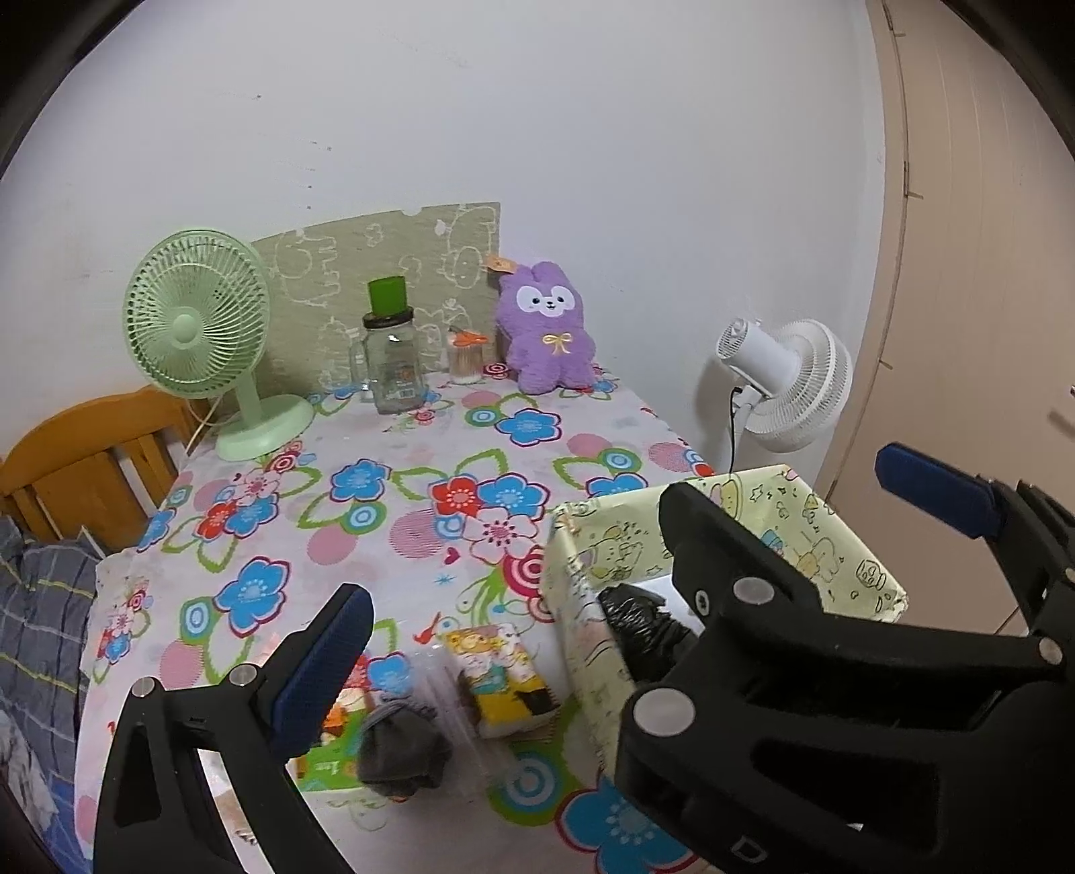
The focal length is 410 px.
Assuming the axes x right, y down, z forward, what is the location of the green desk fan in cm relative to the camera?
(-38.5, -15.1, 33.3)
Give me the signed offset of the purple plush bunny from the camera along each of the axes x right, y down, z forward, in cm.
(1.0, -20.3, 58.0)
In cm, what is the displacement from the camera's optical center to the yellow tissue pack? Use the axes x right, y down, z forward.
(-2.4, 12.3, 21.9)
